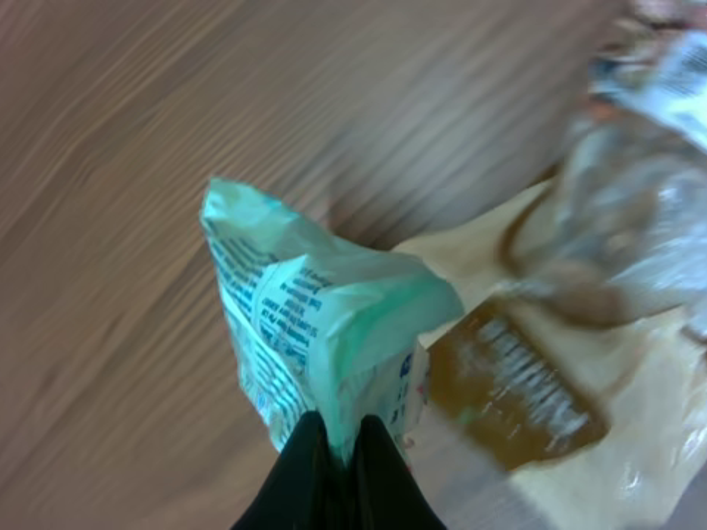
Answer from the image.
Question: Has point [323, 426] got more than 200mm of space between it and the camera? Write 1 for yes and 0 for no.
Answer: 0

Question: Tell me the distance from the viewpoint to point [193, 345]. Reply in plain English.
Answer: Point [193, 345] sits about 295mm away.

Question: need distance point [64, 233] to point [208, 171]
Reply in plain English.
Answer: That's roughly 114mm.

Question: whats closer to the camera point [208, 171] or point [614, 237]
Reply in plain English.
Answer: Should be point [614, 237].

